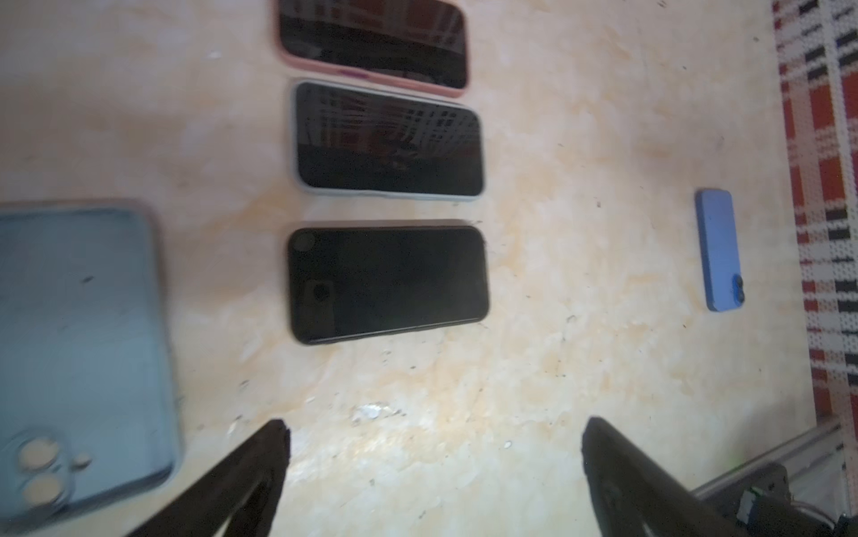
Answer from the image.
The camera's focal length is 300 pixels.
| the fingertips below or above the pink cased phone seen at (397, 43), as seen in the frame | below |
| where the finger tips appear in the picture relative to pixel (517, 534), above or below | above |
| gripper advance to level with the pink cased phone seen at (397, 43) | 22.3cm |
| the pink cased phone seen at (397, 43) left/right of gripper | left |
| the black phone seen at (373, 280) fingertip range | 13.8cm |
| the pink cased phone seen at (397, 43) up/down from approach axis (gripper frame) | 12.7cm up |
